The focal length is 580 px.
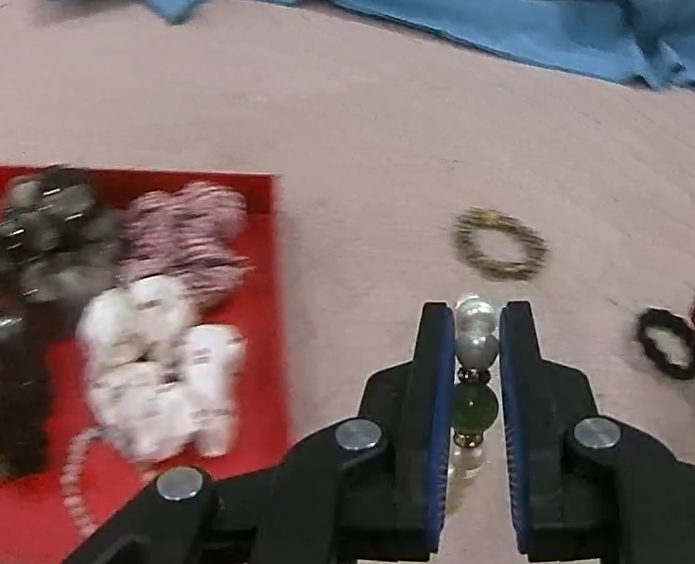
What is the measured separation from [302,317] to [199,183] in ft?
0.32

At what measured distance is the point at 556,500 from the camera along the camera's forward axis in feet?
0.24

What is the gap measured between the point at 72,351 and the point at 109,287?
0.04 m

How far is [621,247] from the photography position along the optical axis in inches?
15.58

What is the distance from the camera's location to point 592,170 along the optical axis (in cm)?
44.5

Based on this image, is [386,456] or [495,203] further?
[495,203]

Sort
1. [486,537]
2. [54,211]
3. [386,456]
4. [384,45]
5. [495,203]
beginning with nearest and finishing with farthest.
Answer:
1. [386,456]
2. [486,537]
3. [54,211]
4. [495,203]
5. [384,45]

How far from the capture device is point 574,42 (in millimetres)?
558

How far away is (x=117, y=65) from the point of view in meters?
0.46

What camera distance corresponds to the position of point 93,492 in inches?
9.95

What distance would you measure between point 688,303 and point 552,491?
0.36m

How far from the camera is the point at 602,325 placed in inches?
13.88

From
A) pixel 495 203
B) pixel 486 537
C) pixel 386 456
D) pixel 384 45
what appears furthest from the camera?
pixel 384 45

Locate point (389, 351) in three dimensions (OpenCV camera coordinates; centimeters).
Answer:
(2.3, 4.0, 33.0)

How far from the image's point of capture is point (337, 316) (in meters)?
0.34

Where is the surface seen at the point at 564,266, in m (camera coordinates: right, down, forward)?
(0.149, -0.008, 0.381)

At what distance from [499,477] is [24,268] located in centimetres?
26.8

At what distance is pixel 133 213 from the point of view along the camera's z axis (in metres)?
0.33

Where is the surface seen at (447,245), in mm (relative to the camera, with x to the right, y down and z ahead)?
(66, -24, 382)

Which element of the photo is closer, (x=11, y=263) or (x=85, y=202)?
(x=11, y=263)

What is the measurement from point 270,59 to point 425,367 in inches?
17.72

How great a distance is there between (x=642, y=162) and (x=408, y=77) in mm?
226

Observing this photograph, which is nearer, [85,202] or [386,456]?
[386,456]
